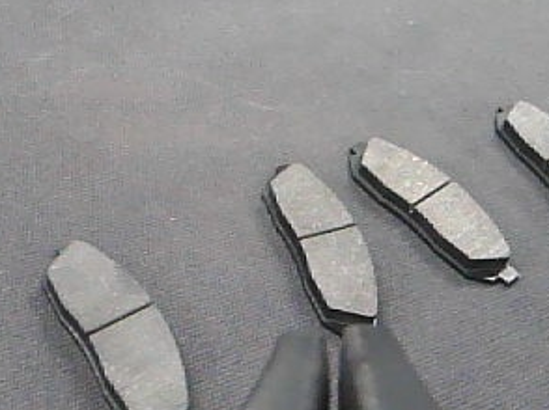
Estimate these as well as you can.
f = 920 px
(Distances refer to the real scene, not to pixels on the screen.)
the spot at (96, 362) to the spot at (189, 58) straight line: 216mm
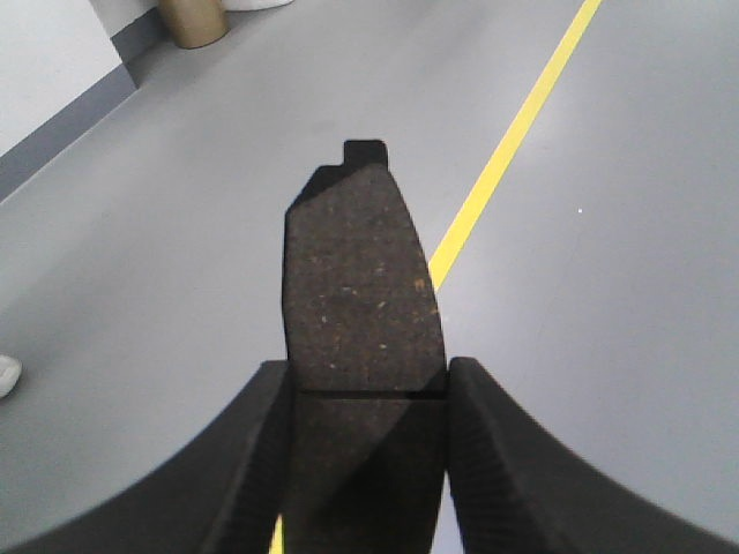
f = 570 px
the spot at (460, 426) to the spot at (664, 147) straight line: 1672mm
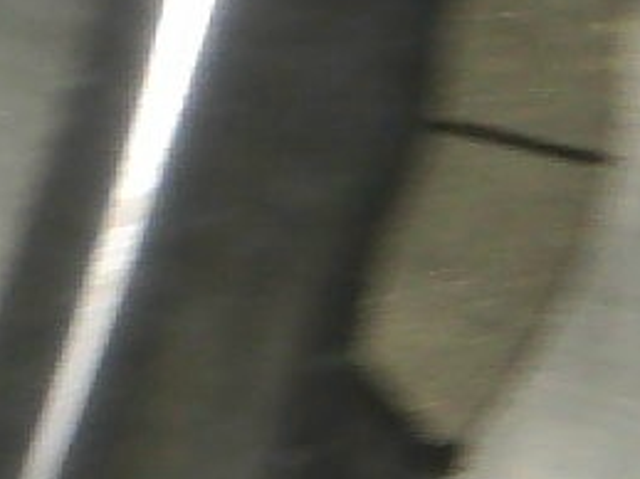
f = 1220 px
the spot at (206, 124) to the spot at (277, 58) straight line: 19mm
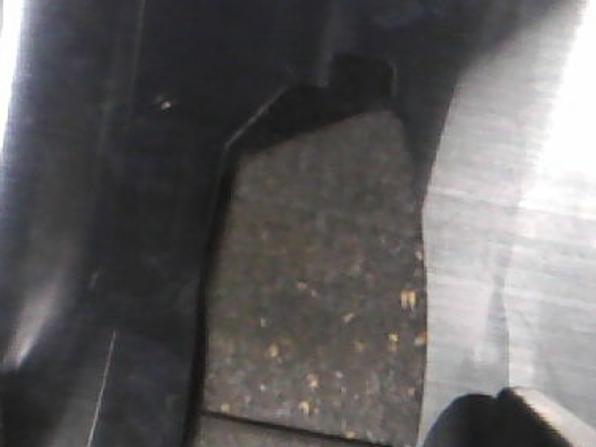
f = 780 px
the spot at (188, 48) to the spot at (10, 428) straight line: 69mm
